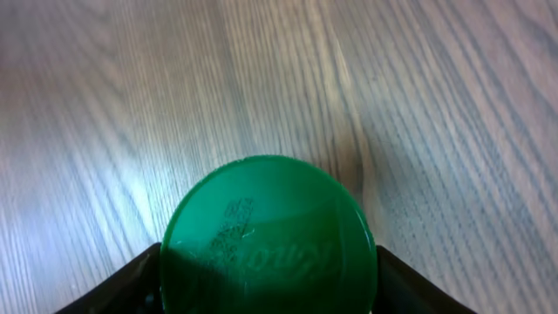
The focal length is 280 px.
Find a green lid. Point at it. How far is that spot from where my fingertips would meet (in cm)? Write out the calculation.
Where the fingertips would meet: at (275, 259), depth: about 9.5 cm
Green lid: at (268, 249), depth: about 7.5 cm
Forward = object depth - fingertip depth = 7.5 - 9.5 = -2.0 cm
Right of the fingertips: about -0.2 cm
Down from the fingertips: about -1.0 cm
Total distance = sqrt(forward^2 + right^2 + down^2) = sqrt((-2.0)^2 + (-0.2)^2 + (-1.0)^2) = 2.2 cm
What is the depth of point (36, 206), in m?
0.23
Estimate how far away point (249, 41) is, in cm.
20.0
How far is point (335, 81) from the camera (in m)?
0.19
